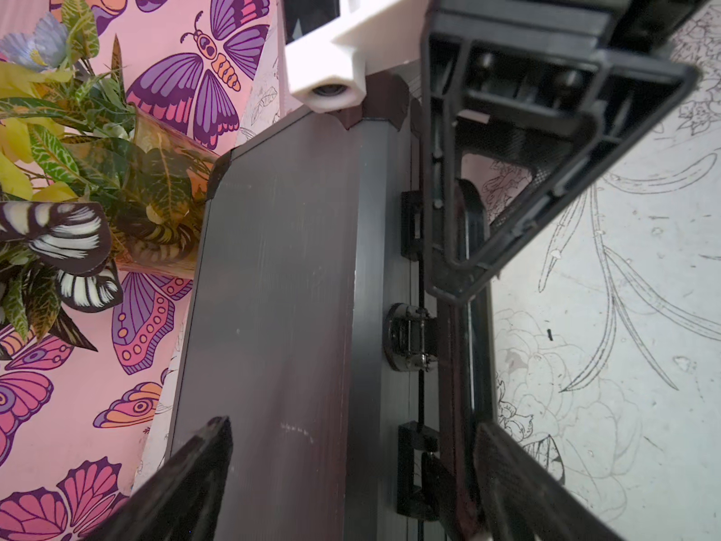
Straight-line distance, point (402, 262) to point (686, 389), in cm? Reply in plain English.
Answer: The Euclidean distance from point (402, 262) to point (686, 389) measures 15.0 cm.
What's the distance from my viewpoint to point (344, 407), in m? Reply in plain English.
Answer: The range from the camera to point (344, 407) is 0.151 m.
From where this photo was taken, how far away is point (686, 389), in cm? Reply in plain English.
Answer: Seen from the camera, point (686, 389) lies at a depth of 15.4 cm.
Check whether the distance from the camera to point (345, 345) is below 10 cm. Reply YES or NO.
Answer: NO.
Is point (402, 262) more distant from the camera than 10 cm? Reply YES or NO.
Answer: YES.
